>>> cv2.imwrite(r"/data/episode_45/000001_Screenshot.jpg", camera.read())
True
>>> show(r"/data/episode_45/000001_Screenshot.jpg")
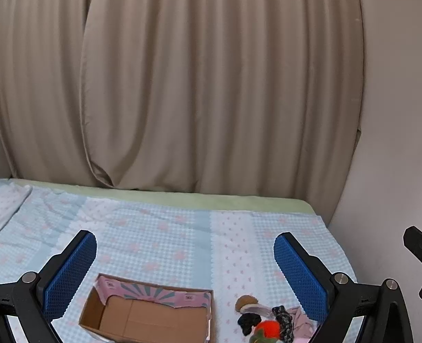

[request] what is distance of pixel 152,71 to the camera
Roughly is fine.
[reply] About 85 centimeters from the camera.
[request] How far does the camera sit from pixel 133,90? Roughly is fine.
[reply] Approximately 85 centimeters.
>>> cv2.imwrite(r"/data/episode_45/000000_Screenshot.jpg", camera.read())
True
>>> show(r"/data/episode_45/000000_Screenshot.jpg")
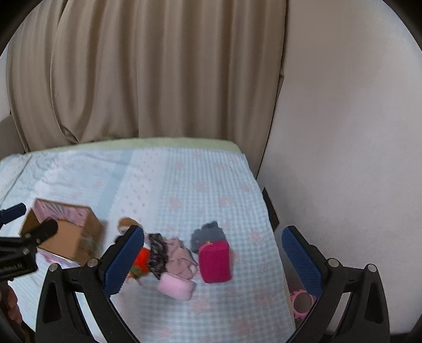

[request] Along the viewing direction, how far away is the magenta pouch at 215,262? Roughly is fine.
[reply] 32 centimeters.
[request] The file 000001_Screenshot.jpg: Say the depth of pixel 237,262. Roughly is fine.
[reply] Looks like 72 centimeters.
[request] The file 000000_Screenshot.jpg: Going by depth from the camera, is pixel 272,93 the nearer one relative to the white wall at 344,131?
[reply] no
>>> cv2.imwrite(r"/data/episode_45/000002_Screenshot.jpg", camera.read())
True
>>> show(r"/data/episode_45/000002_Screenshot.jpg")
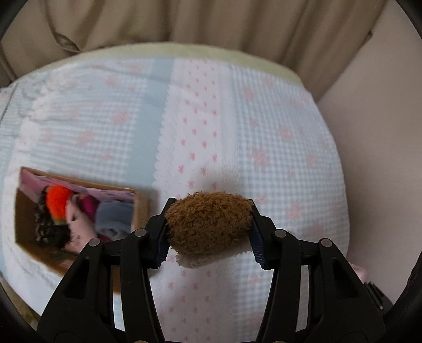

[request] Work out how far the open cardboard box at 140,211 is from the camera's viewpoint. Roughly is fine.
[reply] That's 23 centimeters.
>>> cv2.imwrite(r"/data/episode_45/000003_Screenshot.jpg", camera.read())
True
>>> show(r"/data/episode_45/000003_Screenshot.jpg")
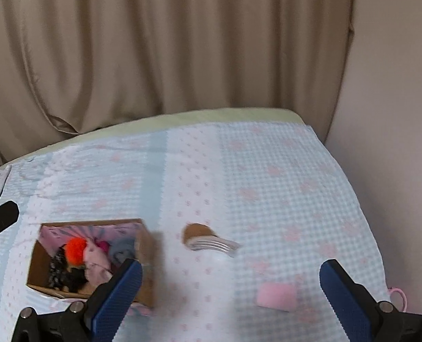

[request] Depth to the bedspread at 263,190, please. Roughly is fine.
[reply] I'd say 54 centimeters.
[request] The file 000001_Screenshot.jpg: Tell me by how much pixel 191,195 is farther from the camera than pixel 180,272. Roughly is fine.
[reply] 45 centimeters.
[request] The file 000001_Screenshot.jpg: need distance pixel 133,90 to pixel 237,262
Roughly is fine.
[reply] approx 83 centimeters
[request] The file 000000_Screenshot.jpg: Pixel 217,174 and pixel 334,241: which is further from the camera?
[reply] Farther: pixel 217,174
